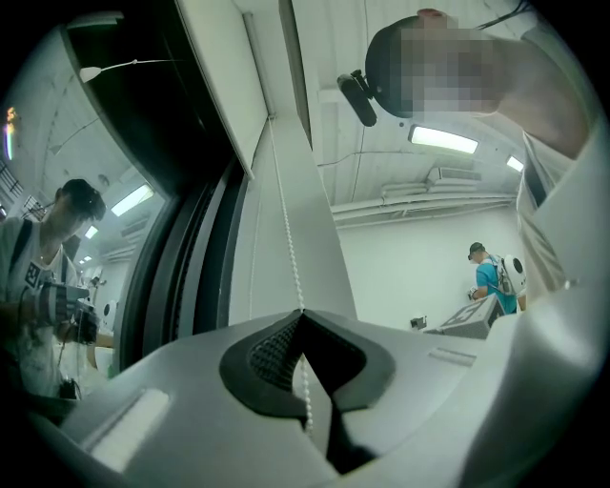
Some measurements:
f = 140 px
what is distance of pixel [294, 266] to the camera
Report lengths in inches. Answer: I'd estimate 10.6in.
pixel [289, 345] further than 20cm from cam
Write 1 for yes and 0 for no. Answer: 0
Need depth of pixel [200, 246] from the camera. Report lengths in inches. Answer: It's 9.4in away.
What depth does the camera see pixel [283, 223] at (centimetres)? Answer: I'd estimate 32.7cm.
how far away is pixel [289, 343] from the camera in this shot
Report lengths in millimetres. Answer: It's 85mm away.
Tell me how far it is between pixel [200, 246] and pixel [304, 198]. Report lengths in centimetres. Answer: I get 25.9cm.
